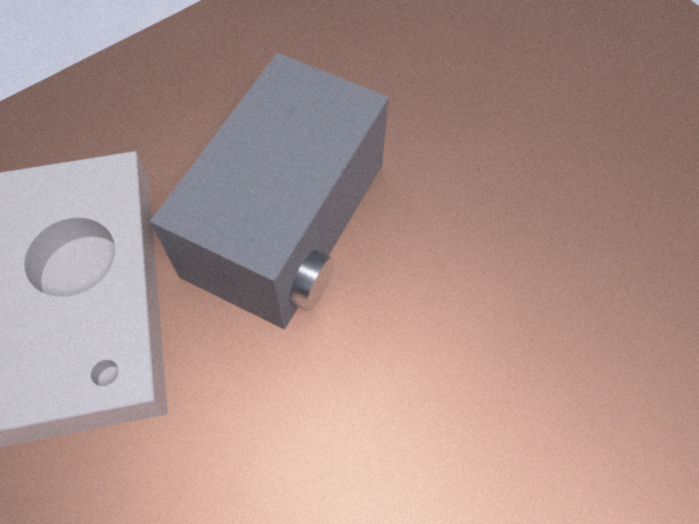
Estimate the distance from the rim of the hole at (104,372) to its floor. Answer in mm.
~8 millimetres

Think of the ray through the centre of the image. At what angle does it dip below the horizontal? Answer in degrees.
~63°

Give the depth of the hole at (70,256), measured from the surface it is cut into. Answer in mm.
~17 millimetres

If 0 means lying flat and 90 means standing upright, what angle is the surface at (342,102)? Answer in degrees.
~0°

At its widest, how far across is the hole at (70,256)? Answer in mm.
~36 millimetres

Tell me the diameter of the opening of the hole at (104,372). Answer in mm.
~10 millimetres

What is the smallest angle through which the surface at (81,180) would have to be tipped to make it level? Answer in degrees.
~0°

